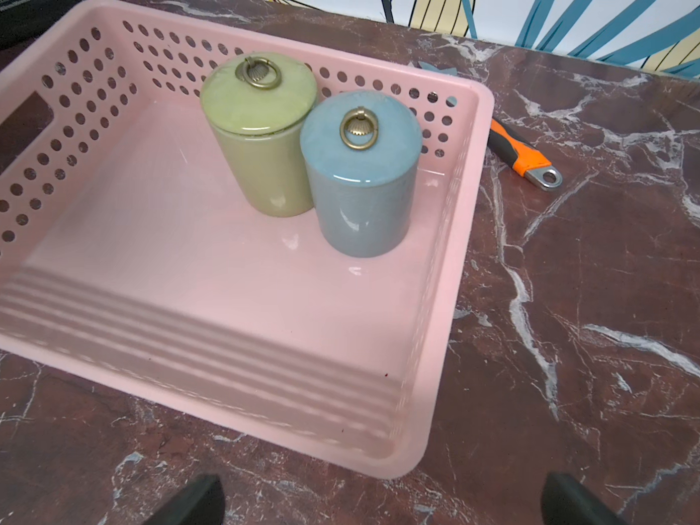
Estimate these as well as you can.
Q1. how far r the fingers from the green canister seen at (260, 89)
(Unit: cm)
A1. 23.0 cm

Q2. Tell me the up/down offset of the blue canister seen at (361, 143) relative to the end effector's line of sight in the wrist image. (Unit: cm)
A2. 7.4 cm up

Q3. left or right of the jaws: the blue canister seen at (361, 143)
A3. Left

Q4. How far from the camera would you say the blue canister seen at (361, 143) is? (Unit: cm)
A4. 20.7 cm

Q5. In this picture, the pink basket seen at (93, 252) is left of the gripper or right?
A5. Left

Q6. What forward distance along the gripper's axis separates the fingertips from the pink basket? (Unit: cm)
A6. 19.8 cm

